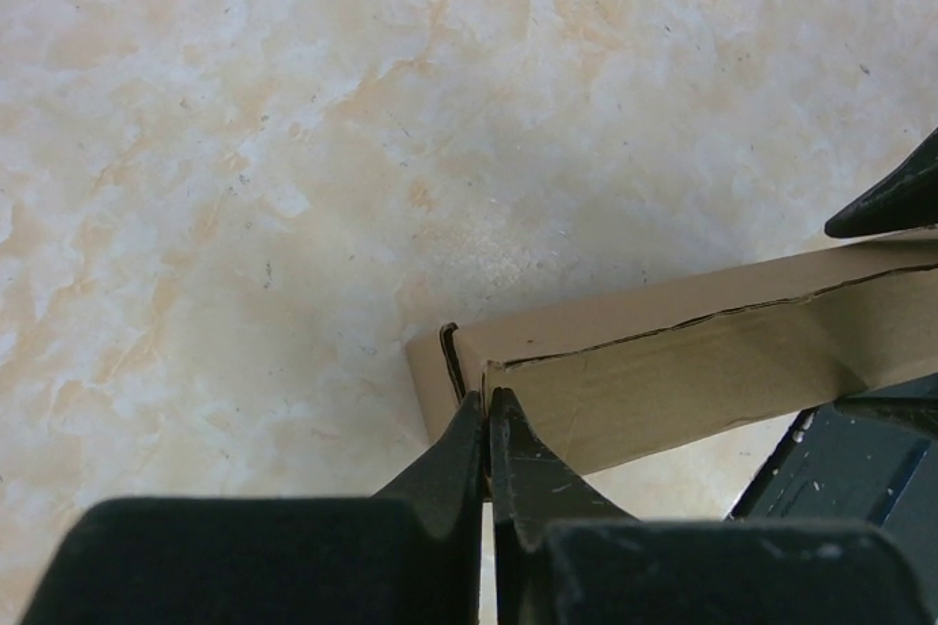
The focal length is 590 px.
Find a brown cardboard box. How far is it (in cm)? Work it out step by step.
Position in the image: (660, 364)
Opposite edges: (728, 269), (759, 420)
Size in pixels = sqrt((759 - 728)**2 + (420 - 269)**2) = 154 px
True size ~ 4.8 cm
Depth = focal length * true size / size in pixels = 590 * 4.8 / 154 = 18.4 cm
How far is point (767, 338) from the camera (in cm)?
18.2
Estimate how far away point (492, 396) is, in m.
0.143
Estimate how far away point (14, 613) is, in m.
0.210
